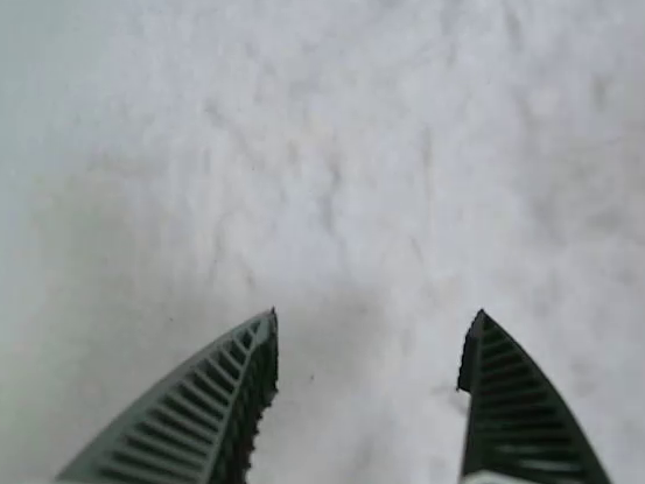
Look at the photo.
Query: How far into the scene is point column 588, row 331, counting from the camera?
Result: Roughly 15.4 cm from the viewpoint.
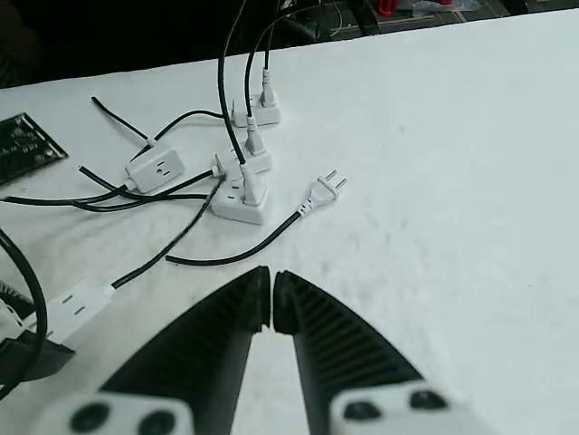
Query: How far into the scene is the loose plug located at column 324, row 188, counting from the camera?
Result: Roughly 35.2 cm from the viewpoint.
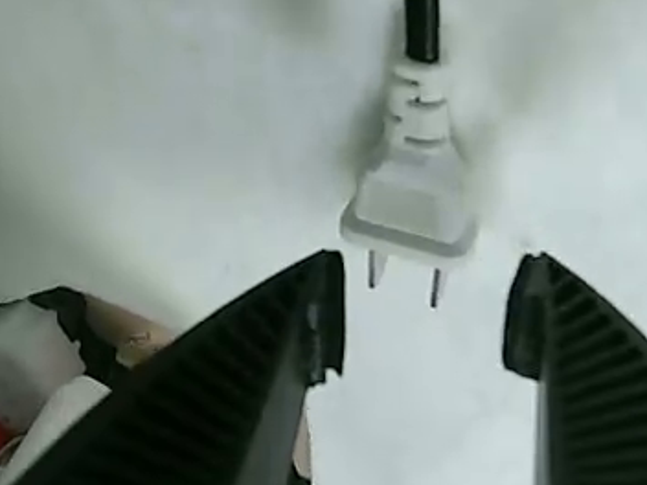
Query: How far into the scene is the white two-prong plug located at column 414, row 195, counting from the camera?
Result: Roughly 13.1 cm from the viewpoint.
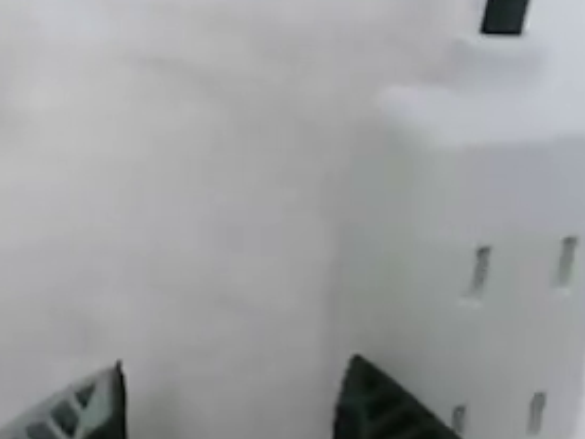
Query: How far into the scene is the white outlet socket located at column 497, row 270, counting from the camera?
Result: Roughly 13.1 cm from the viewpoint.
